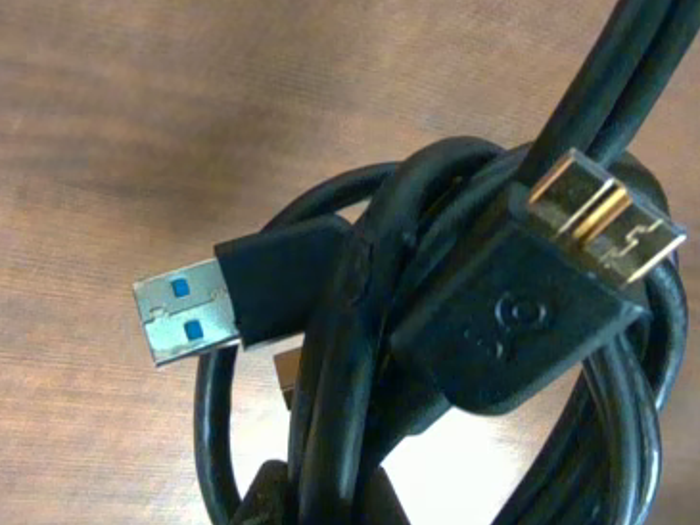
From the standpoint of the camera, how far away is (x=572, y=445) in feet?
0.356

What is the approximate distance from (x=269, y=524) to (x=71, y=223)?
0.137 metres

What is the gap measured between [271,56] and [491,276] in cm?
13.9

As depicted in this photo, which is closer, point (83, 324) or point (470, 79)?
point (83, 324)

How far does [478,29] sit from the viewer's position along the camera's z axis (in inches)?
8.85

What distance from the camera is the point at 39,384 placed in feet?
0.600

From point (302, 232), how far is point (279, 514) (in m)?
0.049

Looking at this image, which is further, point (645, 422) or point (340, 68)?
point (340, 68)

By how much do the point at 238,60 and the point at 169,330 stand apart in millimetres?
116

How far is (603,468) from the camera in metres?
0.105

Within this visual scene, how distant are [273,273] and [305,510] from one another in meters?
0.041

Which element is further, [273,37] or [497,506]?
[497,506]

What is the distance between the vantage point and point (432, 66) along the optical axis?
22.0cm

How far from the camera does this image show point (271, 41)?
196 mm

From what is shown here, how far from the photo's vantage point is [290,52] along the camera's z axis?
0.199m

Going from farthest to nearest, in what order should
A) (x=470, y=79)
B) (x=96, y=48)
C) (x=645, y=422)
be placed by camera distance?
(x=470, y=79) > (x=96, y=48) > (x=645, y=422)

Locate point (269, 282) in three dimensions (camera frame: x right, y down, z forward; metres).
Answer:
(-0.014, 0.003, 0.106)

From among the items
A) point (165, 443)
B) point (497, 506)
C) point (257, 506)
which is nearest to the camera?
point (257, 506)

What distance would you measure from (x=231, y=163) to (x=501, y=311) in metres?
0.132

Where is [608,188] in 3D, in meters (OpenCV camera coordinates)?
(0.033, -0.009, 0.081)

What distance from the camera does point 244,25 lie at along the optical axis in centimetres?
19.3

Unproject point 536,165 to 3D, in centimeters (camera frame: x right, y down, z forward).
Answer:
(2.6, -1.4, 8.9)

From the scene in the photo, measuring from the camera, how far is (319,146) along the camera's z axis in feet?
0.680
